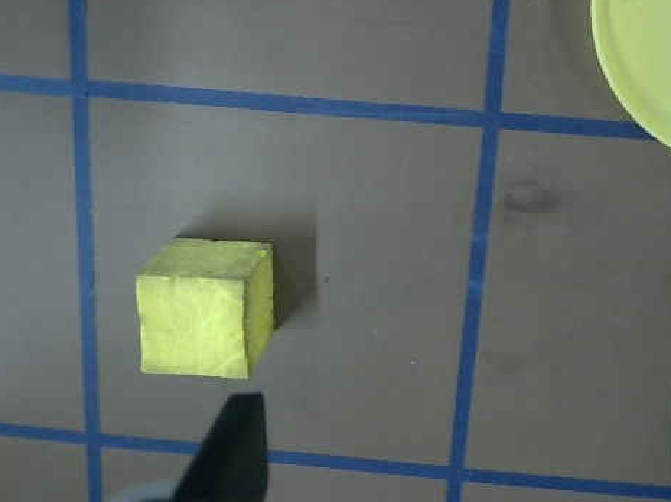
How much distance separates the camera from the yellow block at [204, 293]? No need to be exact.
Answer:
approx. 0.36 metres
Determine whether the yellow block at [204, 293] is narrower than 0.03 metres.
Answer:
no
